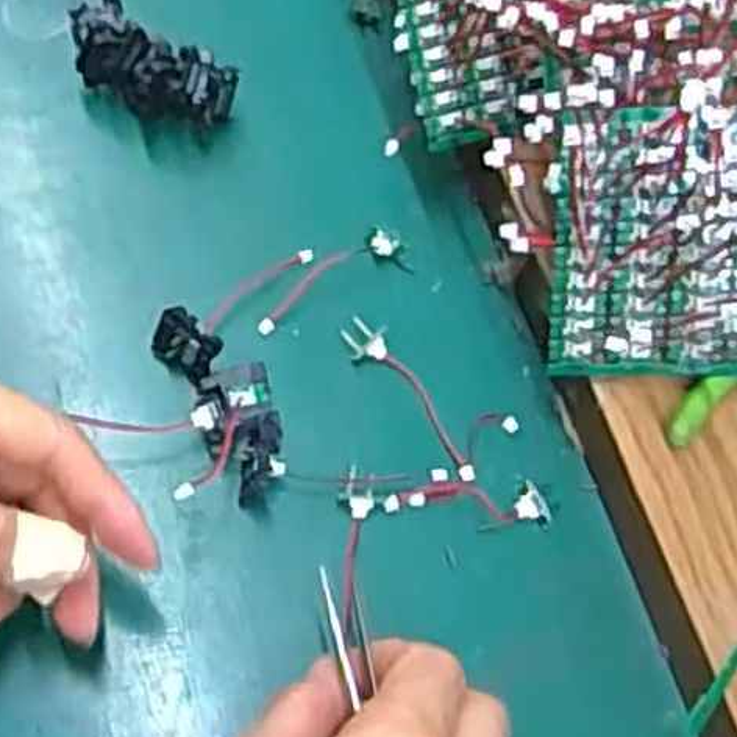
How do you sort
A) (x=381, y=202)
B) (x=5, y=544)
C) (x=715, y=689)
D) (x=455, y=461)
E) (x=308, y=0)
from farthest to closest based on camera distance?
(x=308, y=0) → (x=381, y=202) → (x=455, y=461) → (x=715, y=689) → (x=5, y=544)

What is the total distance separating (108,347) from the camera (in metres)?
0.392

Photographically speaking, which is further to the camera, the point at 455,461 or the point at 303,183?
the point at 303,183

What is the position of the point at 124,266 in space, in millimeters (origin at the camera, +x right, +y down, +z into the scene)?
(-87, -37, 404)

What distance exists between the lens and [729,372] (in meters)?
0.374

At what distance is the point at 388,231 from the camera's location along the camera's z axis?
419 mm

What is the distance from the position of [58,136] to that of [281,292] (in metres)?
0.107

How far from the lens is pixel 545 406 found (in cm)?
40.4

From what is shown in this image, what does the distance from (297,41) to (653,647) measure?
0.855 feet

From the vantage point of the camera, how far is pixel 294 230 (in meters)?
0.415

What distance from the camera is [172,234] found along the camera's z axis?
41.1 centimetres

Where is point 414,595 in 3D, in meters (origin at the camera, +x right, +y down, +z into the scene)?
(0.014, 0.073, 0.371)

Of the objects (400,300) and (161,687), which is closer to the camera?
(161,687)

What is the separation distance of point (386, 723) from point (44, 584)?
97 millimetres

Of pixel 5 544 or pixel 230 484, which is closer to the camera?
pixel 5 544

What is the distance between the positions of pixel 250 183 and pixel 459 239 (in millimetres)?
79

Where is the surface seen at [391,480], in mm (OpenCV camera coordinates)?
(7, 36, 377)

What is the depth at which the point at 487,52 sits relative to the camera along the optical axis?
0.396 meters

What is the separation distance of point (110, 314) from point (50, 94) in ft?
0.321

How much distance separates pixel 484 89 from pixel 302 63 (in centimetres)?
8.7

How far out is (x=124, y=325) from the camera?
39.5 centimetres

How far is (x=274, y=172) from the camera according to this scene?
427 mm

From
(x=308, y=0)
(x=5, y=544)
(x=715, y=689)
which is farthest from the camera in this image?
(x=308, y=0)
